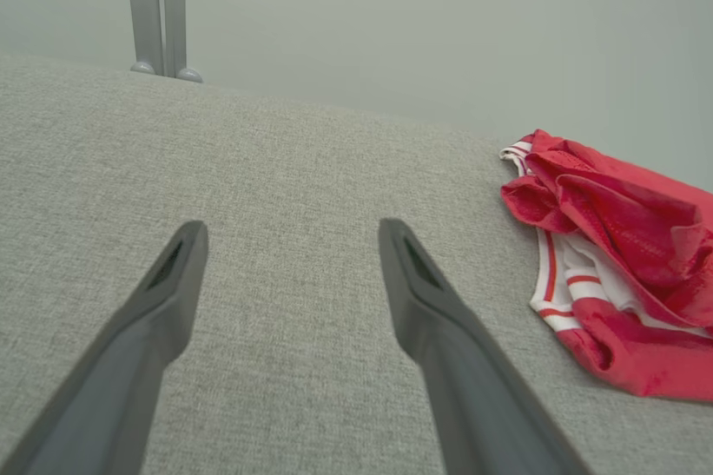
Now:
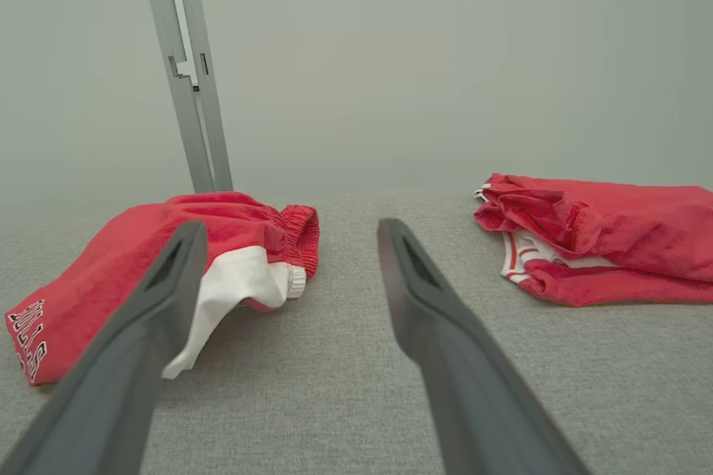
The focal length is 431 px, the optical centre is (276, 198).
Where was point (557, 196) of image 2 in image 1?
[683, 212]
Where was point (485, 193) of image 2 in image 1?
[525, 158]
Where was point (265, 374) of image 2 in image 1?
hidden
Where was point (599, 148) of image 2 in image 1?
[633, 124]
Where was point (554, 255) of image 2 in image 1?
[629, 302]
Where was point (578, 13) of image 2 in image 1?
out of view
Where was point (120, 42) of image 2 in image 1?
out of view
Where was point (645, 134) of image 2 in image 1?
[690, 122]
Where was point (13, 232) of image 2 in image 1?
out of view
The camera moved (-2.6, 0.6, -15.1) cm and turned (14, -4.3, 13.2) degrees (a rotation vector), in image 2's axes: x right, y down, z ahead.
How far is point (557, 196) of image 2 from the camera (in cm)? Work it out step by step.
Match in image 1: (683, 212)
Lens distortion: too large to triangulate
Depth: about 30.6 cm
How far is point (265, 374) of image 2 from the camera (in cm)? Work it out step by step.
Match in image 1: hidden, so can't triangulate
Depth: about 26.4 cm
